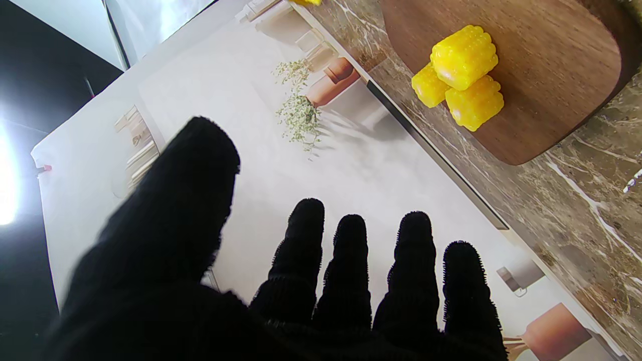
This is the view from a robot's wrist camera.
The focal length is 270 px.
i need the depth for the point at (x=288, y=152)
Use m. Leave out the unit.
0.793

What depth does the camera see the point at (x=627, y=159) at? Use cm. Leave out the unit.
19.4

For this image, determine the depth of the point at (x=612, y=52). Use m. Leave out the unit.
0.148

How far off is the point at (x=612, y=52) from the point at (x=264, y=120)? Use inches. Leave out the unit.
31.1

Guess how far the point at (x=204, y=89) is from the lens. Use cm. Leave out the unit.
95.7

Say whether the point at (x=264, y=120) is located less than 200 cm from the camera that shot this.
yes

